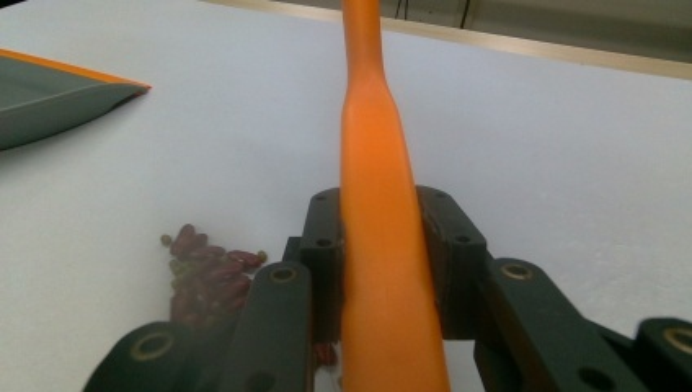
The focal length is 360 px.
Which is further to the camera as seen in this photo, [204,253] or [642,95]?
[642,95]

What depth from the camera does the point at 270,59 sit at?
312 millimetres

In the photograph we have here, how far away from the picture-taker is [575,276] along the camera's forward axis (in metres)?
0.162

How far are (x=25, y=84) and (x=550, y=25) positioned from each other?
1433 millimetres

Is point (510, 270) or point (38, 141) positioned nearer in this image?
point (510, 270)

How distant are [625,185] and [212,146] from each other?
0.822ft

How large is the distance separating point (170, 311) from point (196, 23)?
329 mm

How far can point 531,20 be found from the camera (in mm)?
1226

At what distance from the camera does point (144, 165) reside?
208 millimetres

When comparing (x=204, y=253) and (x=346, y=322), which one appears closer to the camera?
(x=346, y=322)

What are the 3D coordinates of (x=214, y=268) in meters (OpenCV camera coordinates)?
(-0.058, 0.033, 0.157)

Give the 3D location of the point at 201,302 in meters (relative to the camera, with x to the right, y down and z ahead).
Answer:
(-0.059, 0.044, 0.145)

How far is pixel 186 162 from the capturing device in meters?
0.211

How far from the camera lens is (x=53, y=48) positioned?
31.8 cm

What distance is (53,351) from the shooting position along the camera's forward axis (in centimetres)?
13.2

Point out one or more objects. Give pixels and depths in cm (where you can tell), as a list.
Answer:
- beans (208, 273): 15.5 cm
- brush handle (379, 147)

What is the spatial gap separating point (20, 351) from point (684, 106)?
1.405ft

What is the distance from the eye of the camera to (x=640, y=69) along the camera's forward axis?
0.356 metres
